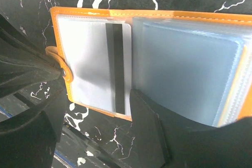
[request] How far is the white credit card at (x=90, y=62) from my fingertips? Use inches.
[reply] 1.1 in from the fingertips.
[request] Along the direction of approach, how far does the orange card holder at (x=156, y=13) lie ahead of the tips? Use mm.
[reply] I'd say 22 mm.
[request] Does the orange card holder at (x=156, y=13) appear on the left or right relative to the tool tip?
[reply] Right, I think.
